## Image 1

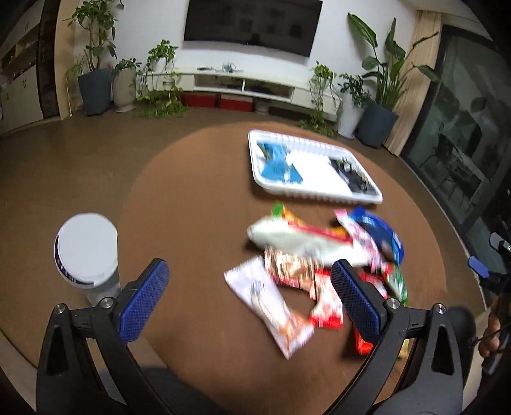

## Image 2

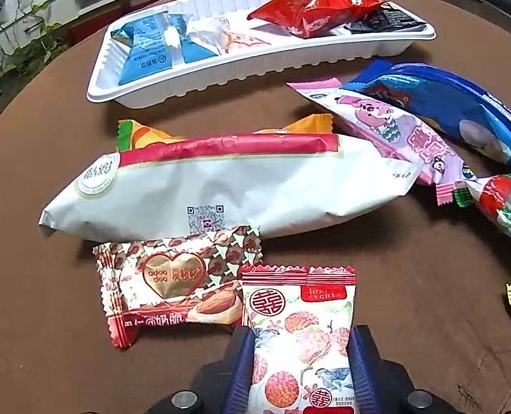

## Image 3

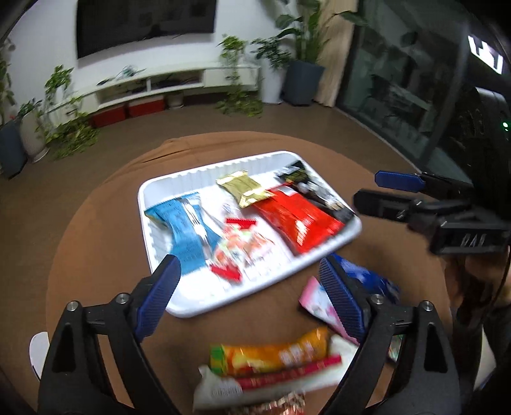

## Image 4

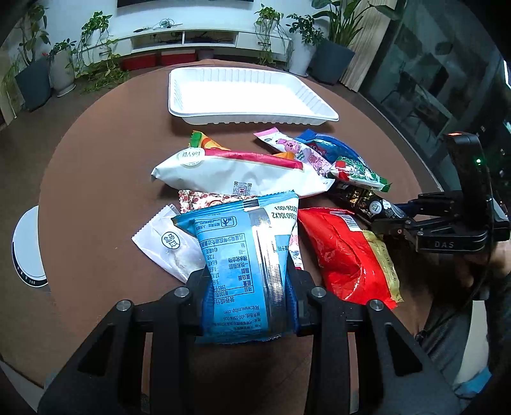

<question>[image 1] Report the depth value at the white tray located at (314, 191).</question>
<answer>0.368 metres</answer>
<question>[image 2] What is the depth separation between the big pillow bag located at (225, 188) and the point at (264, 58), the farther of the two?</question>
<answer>0.096 metres</answer>
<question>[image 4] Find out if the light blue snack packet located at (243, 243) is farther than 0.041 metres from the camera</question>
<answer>yes</answer>
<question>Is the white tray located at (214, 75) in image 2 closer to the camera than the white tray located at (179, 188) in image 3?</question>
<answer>yes</answer>
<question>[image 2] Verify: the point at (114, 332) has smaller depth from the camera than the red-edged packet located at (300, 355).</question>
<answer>no</answer>
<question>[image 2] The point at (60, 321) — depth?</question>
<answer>0.156 metres</answer>
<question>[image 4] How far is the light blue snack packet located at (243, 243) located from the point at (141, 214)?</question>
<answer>0.168 metres</answer>
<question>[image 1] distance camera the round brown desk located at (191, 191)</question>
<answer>0.356 metres</answer>
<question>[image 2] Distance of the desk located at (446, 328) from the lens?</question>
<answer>0.127 metres</answer>
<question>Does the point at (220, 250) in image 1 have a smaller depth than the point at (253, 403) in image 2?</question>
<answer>no</answer>
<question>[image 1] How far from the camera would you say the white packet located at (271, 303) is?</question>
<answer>0.223 metres</answer>
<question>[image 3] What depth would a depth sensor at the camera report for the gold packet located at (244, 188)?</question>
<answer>0.283 metres</answer>
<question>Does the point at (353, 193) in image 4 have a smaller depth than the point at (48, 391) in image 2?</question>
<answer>no</answer>
